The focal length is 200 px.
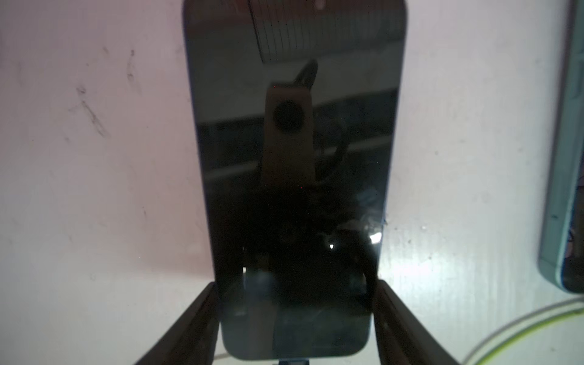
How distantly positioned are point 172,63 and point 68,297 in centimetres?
13.4

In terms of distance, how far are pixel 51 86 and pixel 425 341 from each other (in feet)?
0.567

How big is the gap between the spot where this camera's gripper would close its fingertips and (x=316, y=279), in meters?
0.022

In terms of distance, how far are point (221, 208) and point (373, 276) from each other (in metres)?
0.063

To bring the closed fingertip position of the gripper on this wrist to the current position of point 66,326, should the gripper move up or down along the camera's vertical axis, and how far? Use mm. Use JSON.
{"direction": "down", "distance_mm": 29}

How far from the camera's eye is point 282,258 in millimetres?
78

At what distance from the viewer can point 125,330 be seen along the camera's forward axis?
116 millimetres

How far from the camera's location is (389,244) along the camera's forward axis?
0.316 ft

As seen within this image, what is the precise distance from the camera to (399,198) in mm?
92

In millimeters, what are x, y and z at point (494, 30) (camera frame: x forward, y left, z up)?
(76, -76, 53)

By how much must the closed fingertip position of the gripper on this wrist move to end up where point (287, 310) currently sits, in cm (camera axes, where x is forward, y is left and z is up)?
(-1.1, 0.2, 0.0)

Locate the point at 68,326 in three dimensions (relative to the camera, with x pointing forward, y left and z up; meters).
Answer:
(0.118, 0.130, -0.080)

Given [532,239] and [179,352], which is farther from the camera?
[532,239]

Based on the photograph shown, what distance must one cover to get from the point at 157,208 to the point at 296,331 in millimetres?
84

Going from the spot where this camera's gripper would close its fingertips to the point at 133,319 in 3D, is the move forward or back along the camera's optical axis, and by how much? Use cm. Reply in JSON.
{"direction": "forward", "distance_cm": 1.9}

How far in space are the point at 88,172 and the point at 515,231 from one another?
0.659ft

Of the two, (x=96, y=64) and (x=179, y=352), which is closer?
(x=179, y=352)

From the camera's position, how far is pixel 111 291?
0.111m

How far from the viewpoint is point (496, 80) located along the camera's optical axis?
0.262 ft

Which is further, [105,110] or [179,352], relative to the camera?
[105,110]

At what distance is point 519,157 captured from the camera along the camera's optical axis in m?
0.085

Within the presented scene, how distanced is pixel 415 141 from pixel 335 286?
0.214 ft

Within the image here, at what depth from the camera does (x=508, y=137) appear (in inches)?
3.30

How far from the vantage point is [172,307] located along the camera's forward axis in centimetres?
11.1

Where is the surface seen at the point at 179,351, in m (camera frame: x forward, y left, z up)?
(0.065, 0.036, -0.051)
